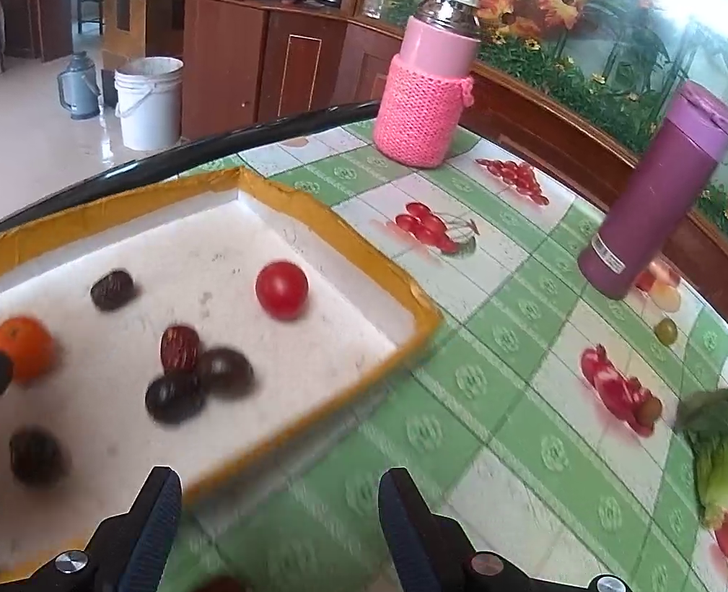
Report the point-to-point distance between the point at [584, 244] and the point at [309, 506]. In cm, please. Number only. 40.1
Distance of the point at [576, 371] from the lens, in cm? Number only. 29.7
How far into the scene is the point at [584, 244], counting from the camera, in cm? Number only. 44.0
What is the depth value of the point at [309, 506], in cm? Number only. 18.0
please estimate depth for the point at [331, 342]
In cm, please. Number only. 24.5
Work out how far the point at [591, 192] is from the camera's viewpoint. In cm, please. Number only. 104.0
